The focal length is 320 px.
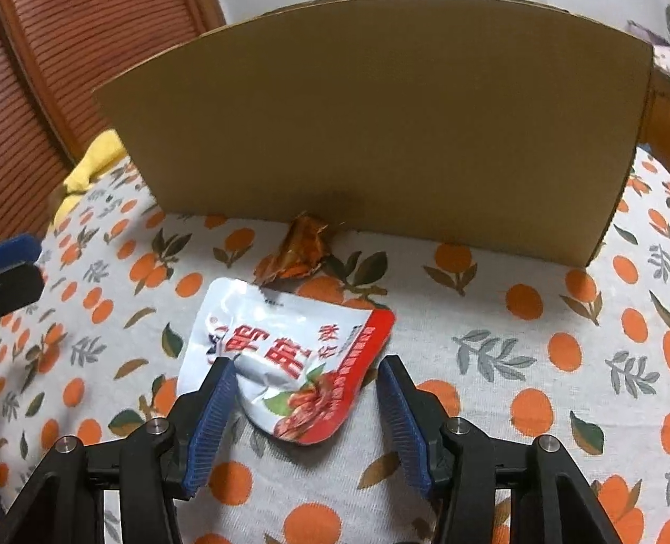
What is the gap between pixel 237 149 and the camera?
0.534 ft

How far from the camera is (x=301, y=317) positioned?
0.474 ft

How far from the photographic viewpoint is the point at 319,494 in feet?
0.322

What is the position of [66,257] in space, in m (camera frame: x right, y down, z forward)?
(-0.267, -0.017, 0.242)

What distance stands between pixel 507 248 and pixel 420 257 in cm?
4.8

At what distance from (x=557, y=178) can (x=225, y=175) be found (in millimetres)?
179

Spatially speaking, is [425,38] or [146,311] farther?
[146,311]

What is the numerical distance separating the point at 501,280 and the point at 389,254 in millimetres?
60

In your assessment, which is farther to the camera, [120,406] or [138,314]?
[138,314]

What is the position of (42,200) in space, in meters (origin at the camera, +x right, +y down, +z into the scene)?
(-0.736, -0.193, 0.561)

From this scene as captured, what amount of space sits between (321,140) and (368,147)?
0.022 m

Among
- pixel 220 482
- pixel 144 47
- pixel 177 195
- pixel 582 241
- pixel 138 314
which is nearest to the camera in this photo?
pixel 220 482

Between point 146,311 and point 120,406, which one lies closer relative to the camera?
point 120,406

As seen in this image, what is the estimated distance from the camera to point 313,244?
0.529ft

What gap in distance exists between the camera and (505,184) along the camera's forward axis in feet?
0.413

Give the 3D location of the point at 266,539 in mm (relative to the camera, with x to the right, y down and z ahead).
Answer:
(-22, 98, 87)

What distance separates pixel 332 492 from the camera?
98 millimetres

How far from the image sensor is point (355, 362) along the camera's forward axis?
0.118m

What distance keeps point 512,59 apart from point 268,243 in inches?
6.36

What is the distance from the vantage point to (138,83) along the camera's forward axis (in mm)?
137

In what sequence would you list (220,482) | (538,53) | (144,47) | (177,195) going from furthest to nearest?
1. (144,47)
2. (177,195)
3. (220,482)
4. (538,53)

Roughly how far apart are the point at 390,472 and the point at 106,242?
0.926 feet

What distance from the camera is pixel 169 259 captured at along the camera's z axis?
0.660 ft
